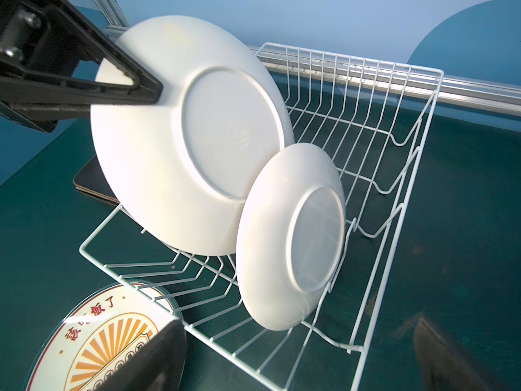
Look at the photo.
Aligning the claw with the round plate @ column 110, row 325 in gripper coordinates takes 262 mm to the left and 213 mm down.
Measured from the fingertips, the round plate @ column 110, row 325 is 374 mm away.
